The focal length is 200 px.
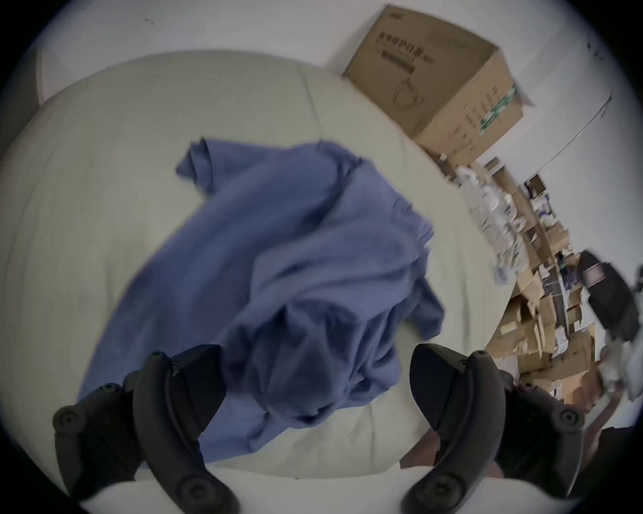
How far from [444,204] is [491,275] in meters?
0.24

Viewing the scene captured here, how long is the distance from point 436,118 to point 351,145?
41.7cm

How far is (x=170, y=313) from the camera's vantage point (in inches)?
4.52

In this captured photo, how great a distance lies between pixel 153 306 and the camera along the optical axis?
0.11 meters

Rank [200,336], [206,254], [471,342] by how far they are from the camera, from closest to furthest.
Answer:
[200,336]
[206,254]
[471,342]

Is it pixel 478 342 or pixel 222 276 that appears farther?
pixel 478 342

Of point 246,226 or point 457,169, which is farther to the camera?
point 457,169

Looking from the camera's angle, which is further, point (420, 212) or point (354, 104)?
point (354, 104)

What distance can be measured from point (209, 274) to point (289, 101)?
372 mm

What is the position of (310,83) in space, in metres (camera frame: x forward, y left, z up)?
(0.436, 0.030, 0.505)

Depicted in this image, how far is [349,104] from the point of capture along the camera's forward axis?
1.494 feet

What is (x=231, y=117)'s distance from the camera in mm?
230

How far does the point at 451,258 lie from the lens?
32.0 cm

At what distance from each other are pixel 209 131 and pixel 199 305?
0.22 metres

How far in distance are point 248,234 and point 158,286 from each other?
0.278 feet

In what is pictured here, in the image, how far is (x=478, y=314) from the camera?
29.8 centimetres

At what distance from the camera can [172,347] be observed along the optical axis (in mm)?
106

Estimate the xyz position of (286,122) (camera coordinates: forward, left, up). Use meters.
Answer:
(0.274, 0.056, 0.217)

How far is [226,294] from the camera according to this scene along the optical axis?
0.441ft

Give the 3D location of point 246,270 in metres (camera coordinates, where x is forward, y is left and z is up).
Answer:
(0.147, 0.057, -0.010)

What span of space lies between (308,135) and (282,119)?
55 millimetres

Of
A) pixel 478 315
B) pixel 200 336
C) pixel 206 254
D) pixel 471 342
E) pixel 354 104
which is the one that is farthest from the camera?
pixel 354 104

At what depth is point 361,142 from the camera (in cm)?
35.0
